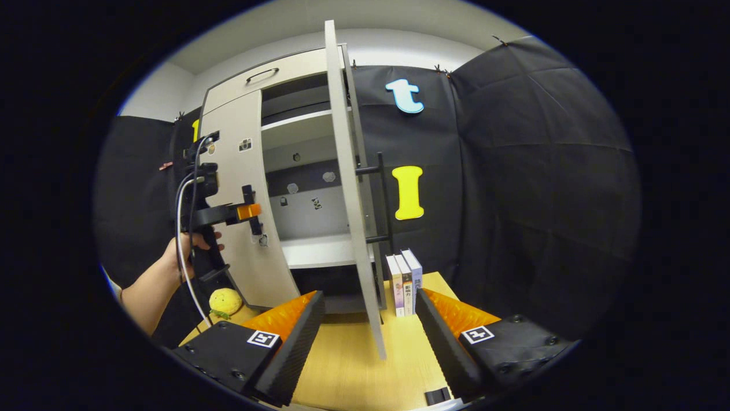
At what distance from the camera does pixel (x=345, y=71) appear?
A) 19 centimetres B) 9 centimetres
Answer: A) 19 centimetres
what is distance of pixel (x=515, y=182) to the camera
A) 35 centimetres B) 17 centimetres C) 72 centimetres
Answer: A) 35 centimetres
Pixel (x=458, y=252) closer than pixel (x=406, y=308)?
A) Yes B) No
Answer: B) No
If I'm looking through this camera, how far away is pixel (x=253, y=118)?
A) 63 centimetres B) 35 centimetres C) 20 centimetres D) 113 centimetres
Answer: C) 20 centimetres
Need the closer of pixel (x=468, y=194) and pixel (x=284, y=83) to the camera.
A) pixel (x=468, y=194) B) pixel (x=284, y=83)
Answer: B) pixel (x=284, y=83)
